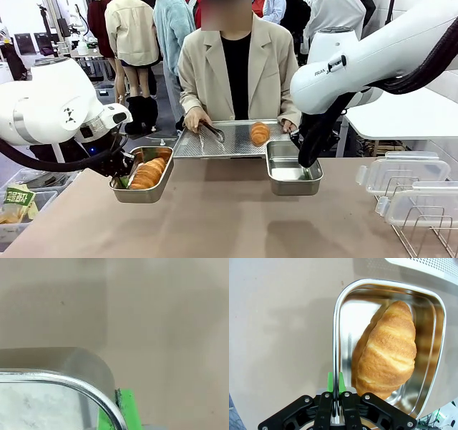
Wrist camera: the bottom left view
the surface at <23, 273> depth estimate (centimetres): 27.1
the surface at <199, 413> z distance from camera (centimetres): 28.5
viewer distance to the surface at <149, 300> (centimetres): 26.6
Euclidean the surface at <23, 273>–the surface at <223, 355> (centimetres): 20.7
